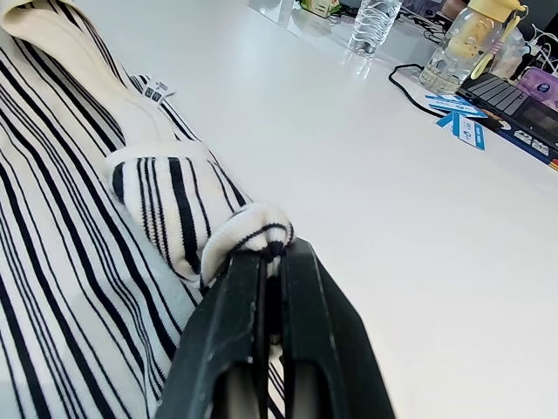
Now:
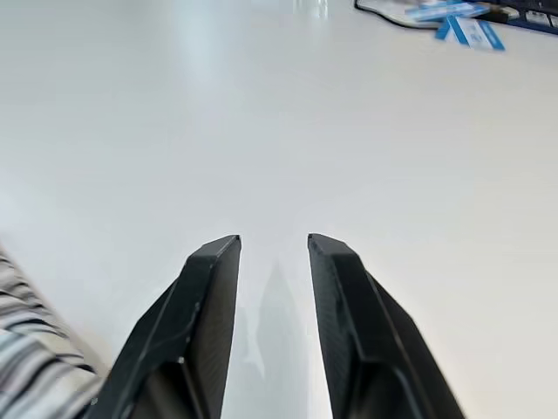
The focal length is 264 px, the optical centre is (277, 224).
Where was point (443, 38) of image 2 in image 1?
[442, 126]
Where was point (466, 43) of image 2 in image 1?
[457, 135]
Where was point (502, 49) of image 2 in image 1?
[483, 149]
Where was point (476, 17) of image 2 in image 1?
[474, 119]
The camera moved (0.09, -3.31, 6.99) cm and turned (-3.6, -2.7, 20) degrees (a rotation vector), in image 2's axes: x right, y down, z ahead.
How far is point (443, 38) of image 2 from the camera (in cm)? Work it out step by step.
In image 1: (442, 126)
Lens distortion: small
Corrected for the turn = (442, 126) rotated by (3.6, 2.7, -20) degrees = (416, 47)
Parallax in x = 416 − 443 = -27 px
Pixels from centre = 416 − 277 = 139 px
Depth = (focal length × move right − pixels from centre × move ahead) ÷ parallax = (264 × 0.09 − 139 × 6.99) ÷ (-27) = (23.76 − 971.61) ÷ (-27) = -947.85 ÷ (-27) = 35.1 cm
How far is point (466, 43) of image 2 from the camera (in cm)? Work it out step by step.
In image 1: (457, 135)
Lens distortion: small
Corrected for the turn = (457, 135) rotated by (3.6, 2.7, -20) degrees = (434, 51)
Parallax in x = 434 − 466 = -32 px
Pixels from centre = 434 − 277 = 157 px
Depth = (focal length × move right − pixels from centre × move ahead) ÷ parallax = (264 × 0.09 − 157 × 6.99) ÷ (-32) = (23.76 − 1097.43) ÷ (-32) = -1073.67 ÷ (-32) = 33.6 cm
